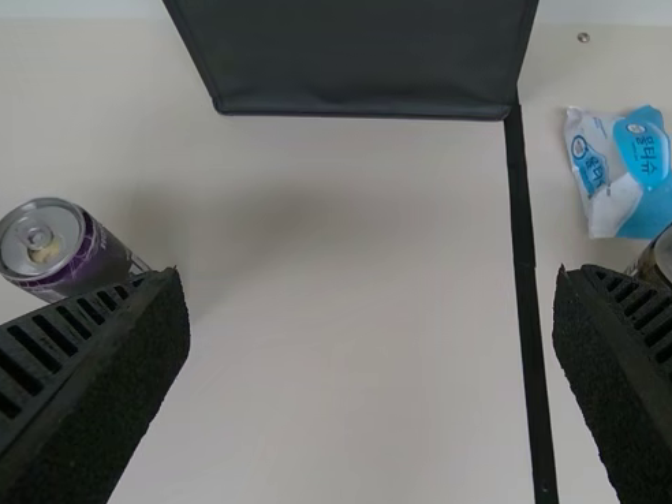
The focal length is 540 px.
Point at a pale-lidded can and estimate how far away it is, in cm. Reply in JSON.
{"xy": [51, 249], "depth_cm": 30.7}
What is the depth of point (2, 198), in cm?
48.9
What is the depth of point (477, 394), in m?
0.424
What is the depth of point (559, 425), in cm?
41.6
